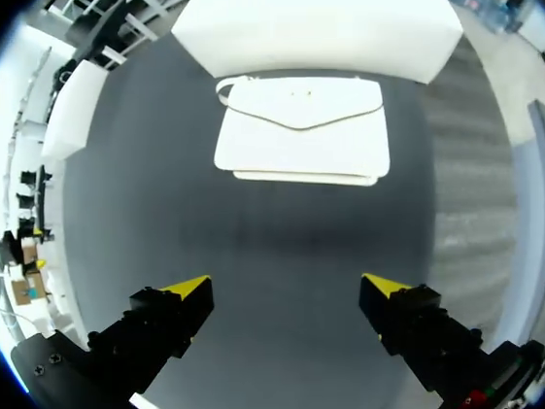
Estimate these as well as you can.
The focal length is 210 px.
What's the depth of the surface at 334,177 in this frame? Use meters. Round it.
Depth: 0.26 m.
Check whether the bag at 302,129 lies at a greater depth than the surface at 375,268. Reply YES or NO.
NO
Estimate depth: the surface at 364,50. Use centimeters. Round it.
Looks like 21 cm.
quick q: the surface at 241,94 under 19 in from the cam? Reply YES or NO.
YES
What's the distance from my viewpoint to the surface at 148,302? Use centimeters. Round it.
Roughly 7 cm.
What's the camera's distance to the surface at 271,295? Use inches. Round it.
It's 11 in away.
